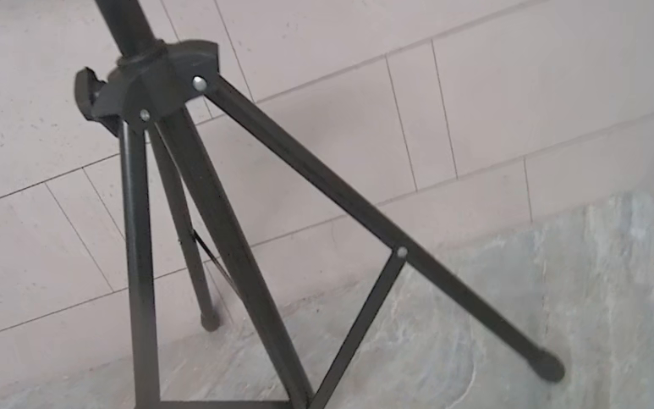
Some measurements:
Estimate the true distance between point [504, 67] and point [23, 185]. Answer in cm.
41.6 centimetres

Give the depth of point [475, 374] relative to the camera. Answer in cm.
42.8 centimetres

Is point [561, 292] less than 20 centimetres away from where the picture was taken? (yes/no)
No

